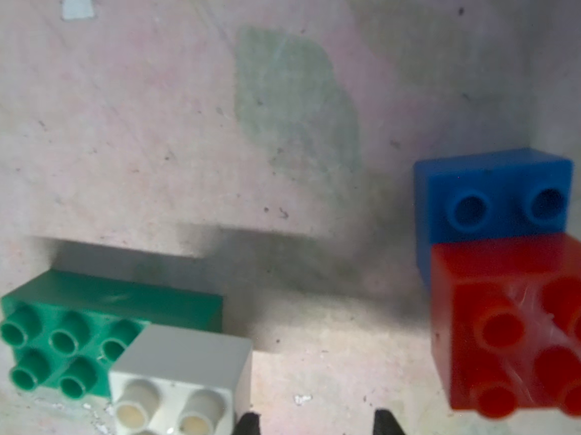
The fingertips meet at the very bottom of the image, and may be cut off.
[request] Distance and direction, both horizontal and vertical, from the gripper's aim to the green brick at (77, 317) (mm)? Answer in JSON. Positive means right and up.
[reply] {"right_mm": -70, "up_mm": 19}
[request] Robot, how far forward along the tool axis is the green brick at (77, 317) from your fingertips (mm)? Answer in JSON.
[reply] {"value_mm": 17}
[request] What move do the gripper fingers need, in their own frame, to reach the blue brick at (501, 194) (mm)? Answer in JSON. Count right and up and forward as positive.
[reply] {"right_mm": 44, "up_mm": 59, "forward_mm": 10}
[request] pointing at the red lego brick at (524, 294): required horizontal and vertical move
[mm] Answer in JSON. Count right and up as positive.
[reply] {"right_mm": 42, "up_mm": 47}
